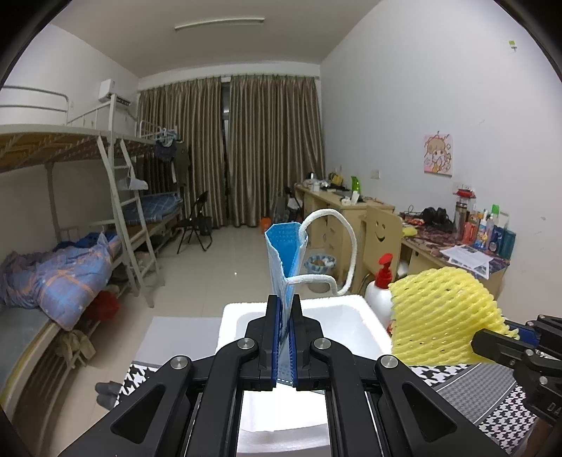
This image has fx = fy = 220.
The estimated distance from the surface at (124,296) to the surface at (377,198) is 9.1 feet.
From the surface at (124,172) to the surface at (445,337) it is 6.9 feet.
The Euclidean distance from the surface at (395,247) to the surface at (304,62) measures 12.5 feet.
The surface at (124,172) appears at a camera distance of 4.7 feet.
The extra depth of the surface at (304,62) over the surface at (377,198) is 2.5 feet.
